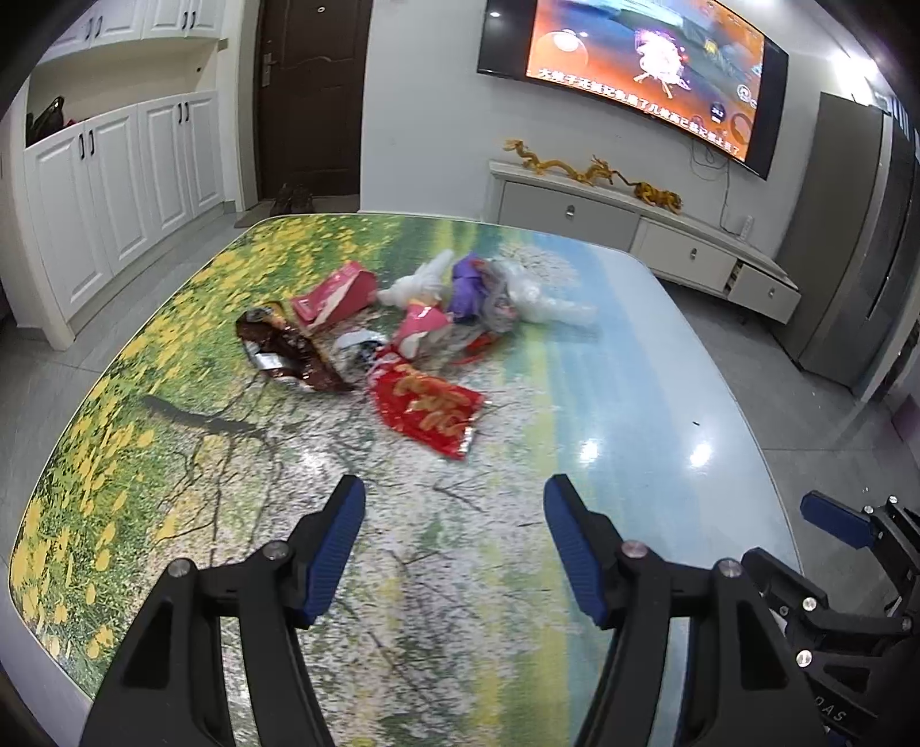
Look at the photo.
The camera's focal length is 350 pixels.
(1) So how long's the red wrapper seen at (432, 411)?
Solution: Around 6.8 centimetres long.
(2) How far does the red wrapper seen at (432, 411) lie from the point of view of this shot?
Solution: It's about 19.8 centimetres away.
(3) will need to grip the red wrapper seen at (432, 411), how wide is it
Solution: Around 3.7 centimetres, I'd say.
